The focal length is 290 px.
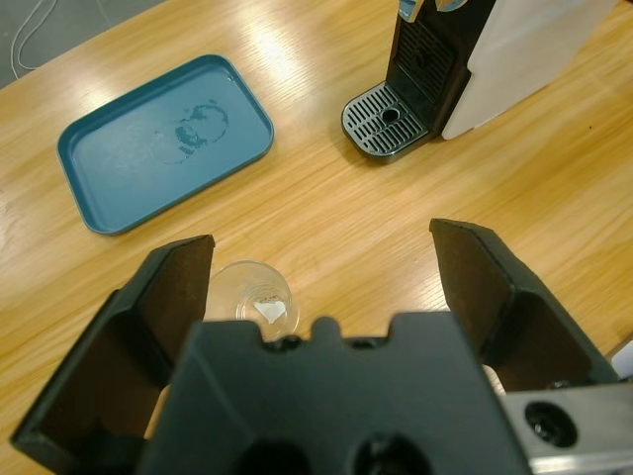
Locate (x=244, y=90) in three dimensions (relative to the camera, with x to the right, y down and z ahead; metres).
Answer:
(-0.098, -0.207, 0.366)

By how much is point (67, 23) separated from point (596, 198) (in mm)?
2293

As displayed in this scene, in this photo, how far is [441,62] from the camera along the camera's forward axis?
25.6 centimetres

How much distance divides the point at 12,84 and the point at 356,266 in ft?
1.796

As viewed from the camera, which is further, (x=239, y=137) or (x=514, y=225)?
(x=239, y=137)

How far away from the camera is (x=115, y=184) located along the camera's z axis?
345 millimetres

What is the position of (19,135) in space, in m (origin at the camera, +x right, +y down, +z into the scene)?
(-0.399, -0.160, 0.371)

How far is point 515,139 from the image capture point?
34.4 centimetres

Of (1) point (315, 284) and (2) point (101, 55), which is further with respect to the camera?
(2) point (101, 55)

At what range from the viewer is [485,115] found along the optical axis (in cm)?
33.2

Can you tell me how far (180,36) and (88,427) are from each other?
507mm

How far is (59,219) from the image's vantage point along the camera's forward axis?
33.8 centimetres

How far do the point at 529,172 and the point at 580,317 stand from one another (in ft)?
0.535

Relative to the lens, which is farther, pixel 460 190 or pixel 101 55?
pixel 101 55

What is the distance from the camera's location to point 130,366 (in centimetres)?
7.5

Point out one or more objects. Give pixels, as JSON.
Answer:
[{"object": "glass", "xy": [254, 298]}]

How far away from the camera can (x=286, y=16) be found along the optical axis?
1.331 ft

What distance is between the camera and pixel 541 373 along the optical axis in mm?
71
